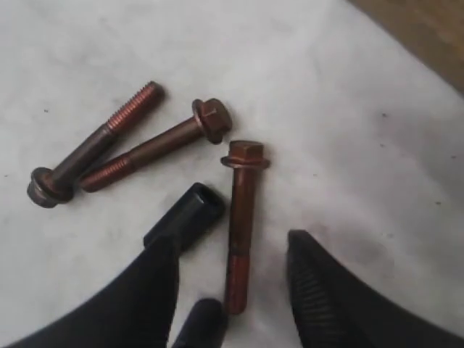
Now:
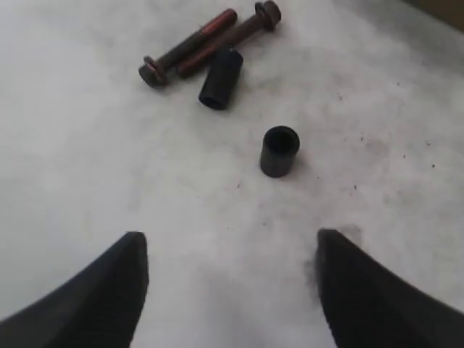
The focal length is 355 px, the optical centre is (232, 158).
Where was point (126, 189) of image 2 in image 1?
[36, 325]
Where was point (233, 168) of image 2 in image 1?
hidden
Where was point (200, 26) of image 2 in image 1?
[115, 100]
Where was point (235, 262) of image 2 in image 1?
out of view
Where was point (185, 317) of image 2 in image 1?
out of view
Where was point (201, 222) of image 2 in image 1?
out of view
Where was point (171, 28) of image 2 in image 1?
[76, 101]
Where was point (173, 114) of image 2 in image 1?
[83, 236]
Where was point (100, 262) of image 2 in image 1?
on the gripper
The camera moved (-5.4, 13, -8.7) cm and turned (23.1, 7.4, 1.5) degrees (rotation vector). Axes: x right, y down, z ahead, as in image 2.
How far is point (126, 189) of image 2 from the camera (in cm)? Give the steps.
In image 1: (36, 325)
Lens distortion: small
Corrected for the turn = (36, 325) rotated by (-23.1, -7.4, -1.5) degrees = (-116, 604)
Disparity in y = 604 − 189 = 415 px
Pixels from centre = 604 − 158 = 446 px
Depth = (focal length × move down − pixels from centre × move ahead) ÷ disparity = (355 × 13 − 446 × (-8.7)) ÷ 415 = (4615 − (-3880.2)) ÷ 415 = 8495.2 ÷ 415 = 20.5 cm
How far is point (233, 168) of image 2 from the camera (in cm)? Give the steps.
In image 1: hidden, so can't triangulate
Estimated depth ≈ 20.6 cm
